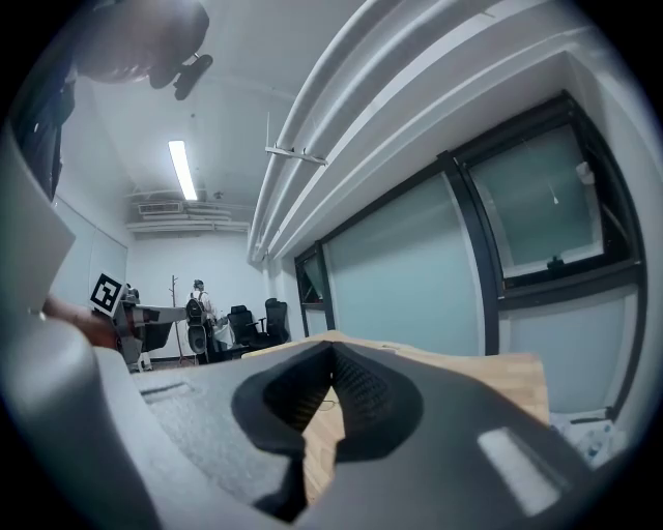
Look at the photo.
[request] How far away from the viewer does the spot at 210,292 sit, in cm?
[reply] Depth: 284.7 cm.
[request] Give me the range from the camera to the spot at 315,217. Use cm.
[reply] Maybe 160.9 cm.
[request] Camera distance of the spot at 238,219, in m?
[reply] I'd estimate 3.195 m.
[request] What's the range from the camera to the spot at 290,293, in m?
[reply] It's roughly 2.794 m from the lens.
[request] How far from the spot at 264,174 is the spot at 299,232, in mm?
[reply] Just about 1553 mm.
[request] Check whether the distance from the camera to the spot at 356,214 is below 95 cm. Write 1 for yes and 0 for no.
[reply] 0
